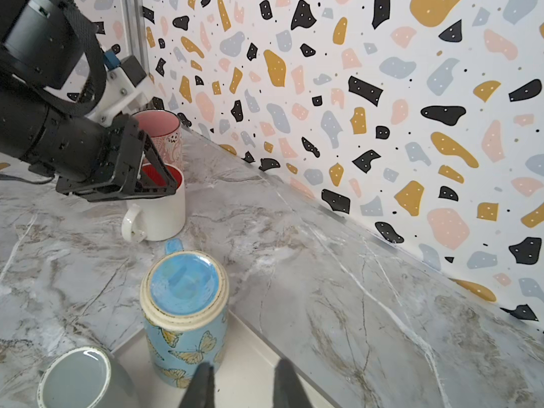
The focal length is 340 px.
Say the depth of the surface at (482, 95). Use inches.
~16.7 in

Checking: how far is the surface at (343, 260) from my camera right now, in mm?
~524 mm

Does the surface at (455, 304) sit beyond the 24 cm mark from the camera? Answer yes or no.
Yes

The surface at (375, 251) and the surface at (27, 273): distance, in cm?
~50.2 cm

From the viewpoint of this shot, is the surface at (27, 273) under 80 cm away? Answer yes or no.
Yes

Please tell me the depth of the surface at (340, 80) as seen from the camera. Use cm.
~51.7 cm

